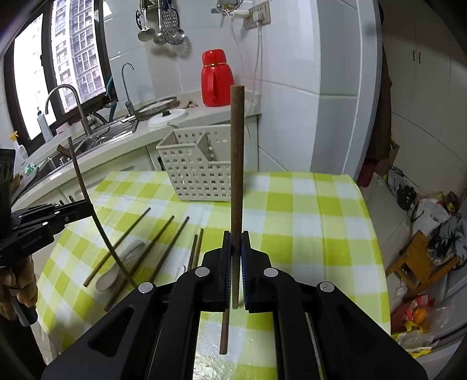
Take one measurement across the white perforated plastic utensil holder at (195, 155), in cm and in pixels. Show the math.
Real size ~ 16.0 cm
Opposite edges: (193, 127), (193, 200)
Apparent size = 200 - 127 = 73 px
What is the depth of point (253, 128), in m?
0.707
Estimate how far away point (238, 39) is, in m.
0.553
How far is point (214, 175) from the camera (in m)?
0.342
